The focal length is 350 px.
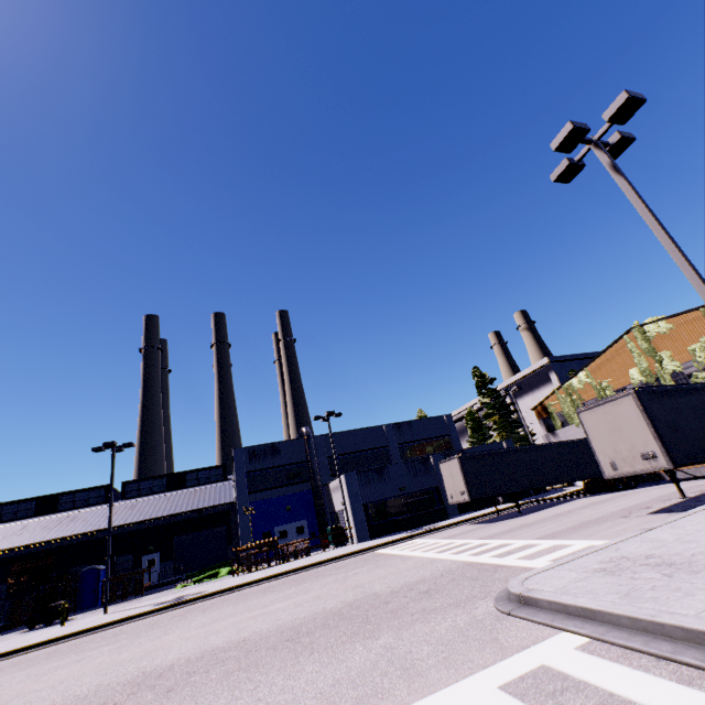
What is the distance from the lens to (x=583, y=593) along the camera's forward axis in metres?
6.43

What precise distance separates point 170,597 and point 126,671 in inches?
542

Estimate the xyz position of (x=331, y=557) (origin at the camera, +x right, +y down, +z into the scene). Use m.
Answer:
(-1.28, 12.27, 21.05)

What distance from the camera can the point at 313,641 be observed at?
27.0 ft

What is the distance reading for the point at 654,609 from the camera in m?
5.11

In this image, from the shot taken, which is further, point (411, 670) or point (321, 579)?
point (321, 579)

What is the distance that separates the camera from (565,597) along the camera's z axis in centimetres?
635

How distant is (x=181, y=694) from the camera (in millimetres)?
7039

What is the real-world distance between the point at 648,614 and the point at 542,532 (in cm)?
1077

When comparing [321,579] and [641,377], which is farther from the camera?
[641,377]

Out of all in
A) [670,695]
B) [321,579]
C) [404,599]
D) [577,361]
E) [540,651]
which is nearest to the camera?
[670,695]

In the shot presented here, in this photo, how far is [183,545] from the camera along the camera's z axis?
3572 cm

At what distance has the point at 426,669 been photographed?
5656 mm

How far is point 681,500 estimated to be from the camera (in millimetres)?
14070

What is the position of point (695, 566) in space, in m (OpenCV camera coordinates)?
(6.21, 3.87, 6.38)

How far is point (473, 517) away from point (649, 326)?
61.4 feet

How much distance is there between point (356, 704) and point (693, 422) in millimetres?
14869

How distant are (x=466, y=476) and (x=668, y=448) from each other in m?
12.0

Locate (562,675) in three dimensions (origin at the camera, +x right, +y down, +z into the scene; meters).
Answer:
(2.75, 4.23, 4.62)

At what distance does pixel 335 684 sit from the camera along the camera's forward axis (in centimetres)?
589

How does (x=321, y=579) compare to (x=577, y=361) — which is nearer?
(x=321, y=579)

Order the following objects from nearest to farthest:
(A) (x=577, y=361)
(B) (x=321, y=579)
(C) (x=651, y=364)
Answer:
1. (B) (x=321, y=579)
2. (C) (x=651, y=364)
3. (A) (x=577, y=361)

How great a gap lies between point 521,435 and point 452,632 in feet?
108
